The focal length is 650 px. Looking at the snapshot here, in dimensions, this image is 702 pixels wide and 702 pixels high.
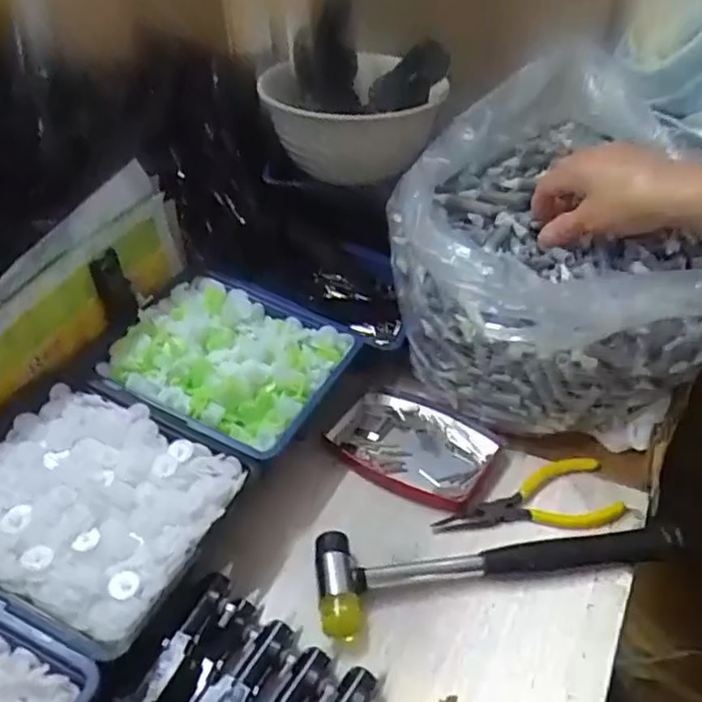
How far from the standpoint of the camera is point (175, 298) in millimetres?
506

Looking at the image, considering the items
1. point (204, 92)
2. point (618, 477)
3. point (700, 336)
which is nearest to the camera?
point (700, 336)

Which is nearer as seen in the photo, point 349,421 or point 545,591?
point 545,591

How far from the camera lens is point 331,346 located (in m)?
0.50

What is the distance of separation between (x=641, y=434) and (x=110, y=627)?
0.36 meters

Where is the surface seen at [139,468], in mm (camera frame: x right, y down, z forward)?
(-131, 73, 402)

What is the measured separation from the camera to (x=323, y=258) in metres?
0.59

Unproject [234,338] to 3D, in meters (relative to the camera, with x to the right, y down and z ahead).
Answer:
(-0.089, -0.010, 0.497)

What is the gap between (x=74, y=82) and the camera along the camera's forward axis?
51.2cm

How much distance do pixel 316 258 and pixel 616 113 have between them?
27.2 cm

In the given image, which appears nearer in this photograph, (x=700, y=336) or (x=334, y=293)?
(x=700, y=336)

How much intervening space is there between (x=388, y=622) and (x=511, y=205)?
32.7 cm

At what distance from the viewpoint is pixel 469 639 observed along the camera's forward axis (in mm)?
375

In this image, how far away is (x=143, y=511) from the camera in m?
0.39

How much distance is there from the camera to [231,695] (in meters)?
0.34

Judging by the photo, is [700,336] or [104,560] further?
[700,336]

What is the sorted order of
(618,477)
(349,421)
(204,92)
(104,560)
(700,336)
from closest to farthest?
(104,560) → (700,336) → (618,477) → (349,421) → (204,92)

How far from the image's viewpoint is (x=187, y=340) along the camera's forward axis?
0.47 metres

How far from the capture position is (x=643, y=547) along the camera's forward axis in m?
0.41

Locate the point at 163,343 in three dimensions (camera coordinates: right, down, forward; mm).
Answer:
(-136, -6, 469)

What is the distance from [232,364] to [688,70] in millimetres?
405

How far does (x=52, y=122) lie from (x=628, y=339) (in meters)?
0.45
